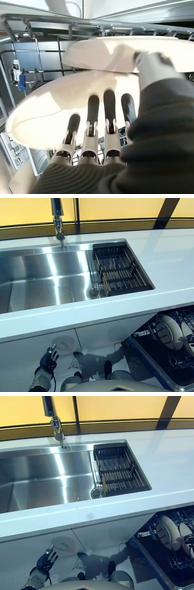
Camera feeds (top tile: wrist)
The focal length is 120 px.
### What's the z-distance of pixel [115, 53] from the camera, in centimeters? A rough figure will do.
11 centimeters

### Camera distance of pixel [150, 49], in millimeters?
108 millimeters

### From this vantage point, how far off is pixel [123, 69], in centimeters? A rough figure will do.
11 centimeters

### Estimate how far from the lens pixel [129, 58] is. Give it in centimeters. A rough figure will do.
11 centimeters

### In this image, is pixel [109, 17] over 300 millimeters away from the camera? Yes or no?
yes

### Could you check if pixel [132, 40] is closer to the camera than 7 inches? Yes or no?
yes

